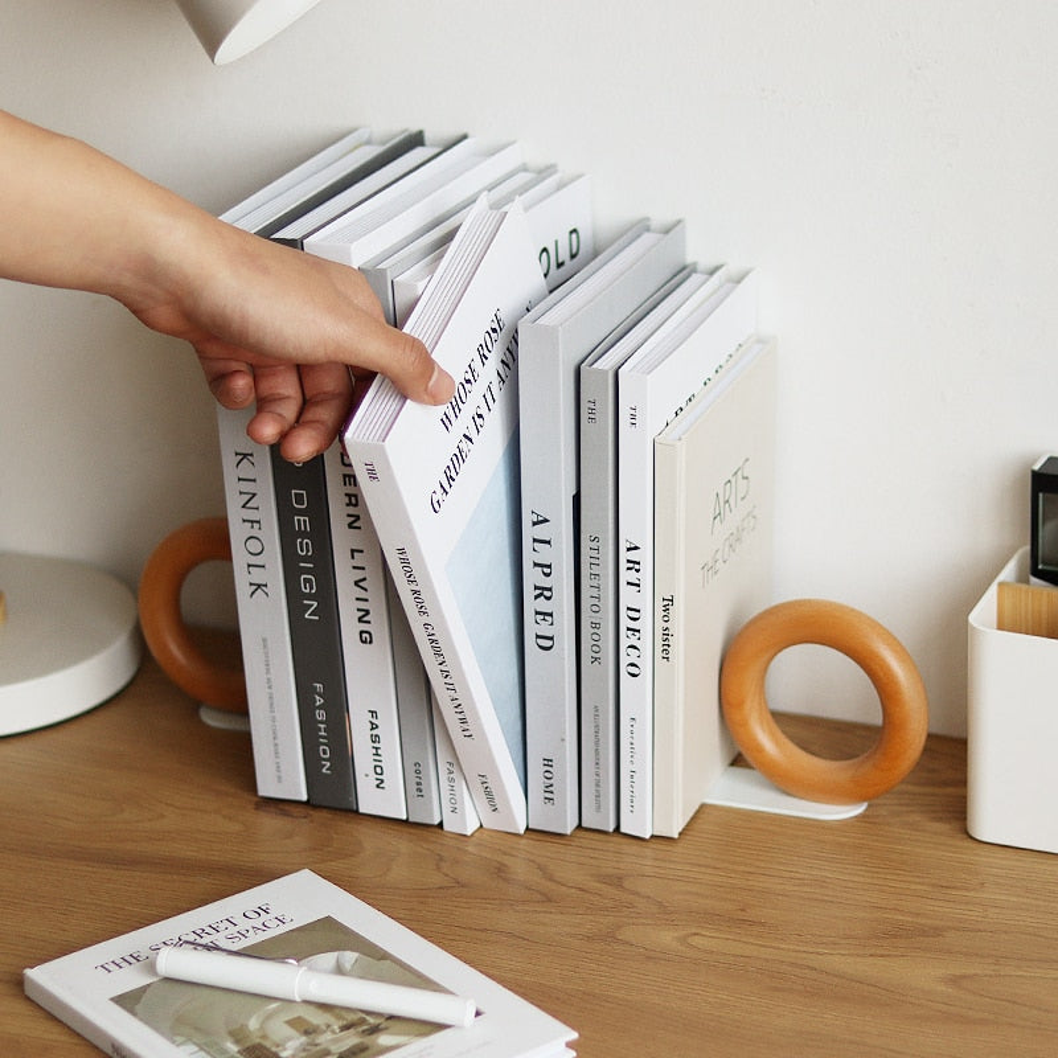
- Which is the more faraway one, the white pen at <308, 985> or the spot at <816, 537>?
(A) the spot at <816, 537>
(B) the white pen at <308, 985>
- A
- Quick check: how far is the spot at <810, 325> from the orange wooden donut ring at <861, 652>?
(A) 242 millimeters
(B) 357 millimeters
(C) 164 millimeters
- C
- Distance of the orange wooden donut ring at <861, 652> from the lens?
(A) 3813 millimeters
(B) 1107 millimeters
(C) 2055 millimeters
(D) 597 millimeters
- B
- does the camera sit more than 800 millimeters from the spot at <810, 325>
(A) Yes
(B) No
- A
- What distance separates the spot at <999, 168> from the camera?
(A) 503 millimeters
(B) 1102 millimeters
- B
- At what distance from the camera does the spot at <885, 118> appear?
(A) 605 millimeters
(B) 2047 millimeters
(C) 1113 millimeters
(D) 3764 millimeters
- C
